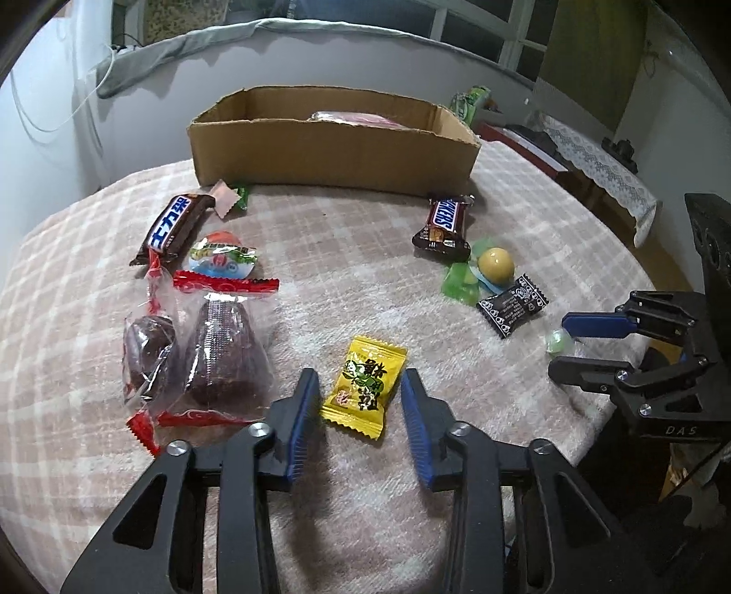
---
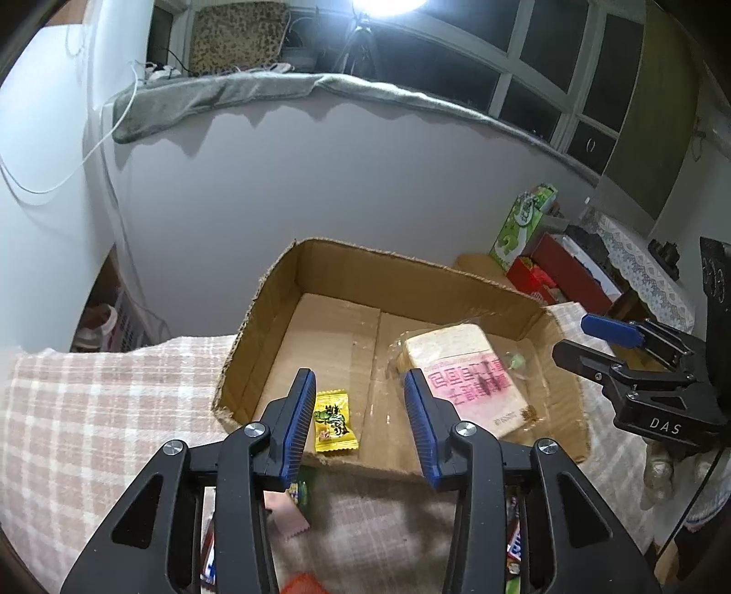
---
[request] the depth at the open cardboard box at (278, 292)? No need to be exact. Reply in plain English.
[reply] Close to 22 centimeters.
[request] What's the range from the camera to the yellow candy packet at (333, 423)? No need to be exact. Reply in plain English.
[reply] Close to 18 centimeters.
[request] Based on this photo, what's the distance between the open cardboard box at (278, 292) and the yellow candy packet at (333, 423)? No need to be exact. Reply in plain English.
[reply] Close to 11 centimeters.
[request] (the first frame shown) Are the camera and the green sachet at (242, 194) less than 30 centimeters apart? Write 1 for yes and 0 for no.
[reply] 1
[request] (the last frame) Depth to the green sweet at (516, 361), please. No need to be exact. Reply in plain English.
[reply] Roughly 25 centimeters.
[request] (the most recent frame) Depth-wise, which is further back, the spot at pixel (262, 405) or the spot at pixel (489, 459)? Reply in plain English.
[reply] The farther one is the spot at pixel (262, 405).
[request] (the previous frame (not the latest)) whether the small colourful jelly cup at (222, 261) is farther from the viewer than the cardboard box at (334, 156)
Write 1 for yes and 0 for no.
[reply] 0
